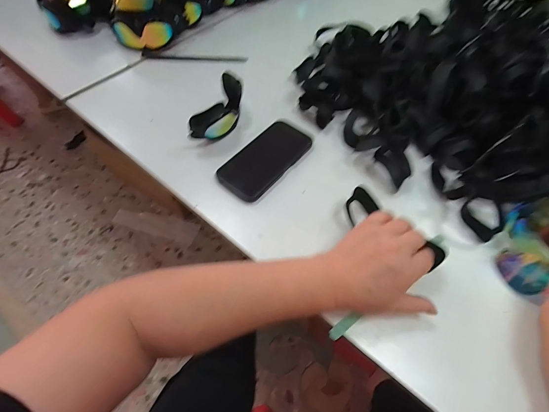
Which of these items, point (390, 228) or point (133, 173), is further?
point (133, 173)

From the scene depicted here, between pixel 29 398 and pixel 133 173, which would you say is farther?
pixel 133 173

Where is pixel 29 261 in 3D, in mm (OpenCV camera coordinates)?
(-1000, 225, 1154)

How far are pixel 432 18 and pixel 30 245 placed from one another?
1.592m

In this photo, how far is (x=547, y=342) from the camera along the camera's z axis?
0.305 meters

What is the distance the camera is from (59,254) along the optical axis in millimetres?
1157

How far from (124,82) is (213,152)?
0.304 meters

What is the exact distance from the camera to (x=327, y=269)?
297 millimetres

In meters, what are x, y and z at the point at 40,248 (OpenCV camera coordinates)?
(-0.967, 0.174, 1.167)

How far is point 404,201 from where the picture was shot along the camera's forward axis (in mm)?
424

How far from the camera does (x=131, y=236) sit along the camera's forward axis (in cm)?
119.4

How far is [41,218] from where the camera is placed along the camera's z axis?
121.2 cm

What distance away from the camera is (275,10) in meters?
0.745

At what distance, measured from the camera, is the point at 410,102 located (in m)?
0.475

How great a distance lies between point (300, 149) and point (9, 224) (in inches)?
54.33

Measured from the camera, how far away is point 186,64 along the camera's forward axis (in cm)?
66.4

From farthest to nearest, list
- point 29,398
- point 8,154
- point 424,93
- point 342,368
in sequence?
1. point 8,154
2. point 342,368
3. point 424,93
4. point 29,398

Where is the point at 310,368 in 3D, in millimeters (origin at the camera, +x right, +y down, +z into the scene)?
(123, 550, 957)

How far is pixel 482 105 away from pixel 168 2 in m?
0.616

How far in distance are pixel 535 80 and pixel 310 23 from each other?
0.588 meters

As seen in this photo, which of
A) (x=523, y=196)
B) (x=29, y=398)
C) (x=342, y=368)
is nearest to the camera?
(x=29, y=398)

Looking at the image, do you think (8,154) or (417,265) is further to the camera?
(8,154)

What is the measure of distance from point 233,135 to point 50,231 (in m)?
1.141
